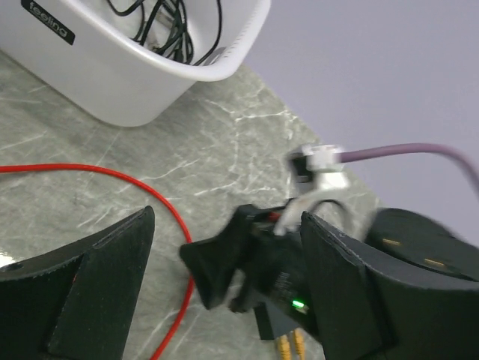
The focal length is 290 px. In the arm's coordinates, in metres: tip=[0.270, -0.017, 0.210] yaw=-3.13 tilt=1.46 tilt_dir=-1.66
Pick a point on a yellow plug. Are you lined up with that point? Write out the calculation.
Yellow plug: pixel (298, 337)
Spot straight below the gripper: (98, 280)
Offset right in the image ~ 0.268 m
Offset up in the image ~ -0.039 m
Image right, in the arm's axes = (cos(yaw), sin(yaw)) = (cos(-3.13), sin(-3.13)) = (-1.000, -0.012)
Image up, in the arm's axes = (-sin(yaw), cos(yaw)) = (0.012, -1.000)
Move = offset right * image right + offset up * image up = 0.268 * (-1.000, -0.012) + (-0.039) * (0.012, -1.000) = (-0.268, 0.036) m
New position = tip + move = (0.270, -0.017) + (-0.268, 0.036) = (0.002, 0.019) m
Distance to move = sqrt((-0.268)**2 + 0.036**2) = 0.270 m
Lined up (within 0.02 m)? 0.270 >= 0.02, so no
